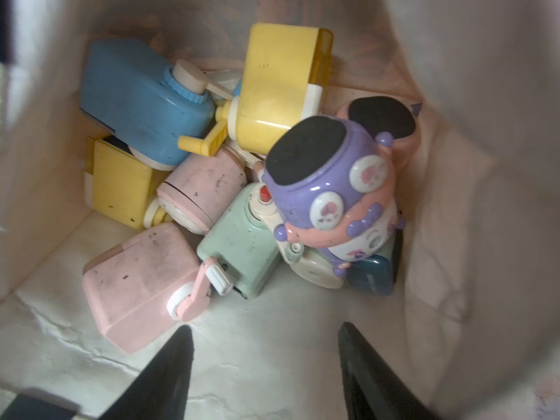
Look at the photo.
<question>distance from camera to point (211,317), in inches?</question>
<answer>8.1</answer>
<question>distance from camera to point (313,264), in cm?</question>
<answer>18.2</answer>
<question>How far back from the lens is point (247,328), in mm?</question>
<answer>200</answer>
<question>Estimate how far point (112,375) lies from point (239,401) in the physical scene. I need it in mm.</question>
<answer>100</answer>
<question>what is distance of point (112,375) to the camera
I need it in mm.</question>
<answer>174</answer>
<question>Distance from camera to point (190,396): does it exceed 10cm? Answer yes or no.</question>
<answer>yes</answer>
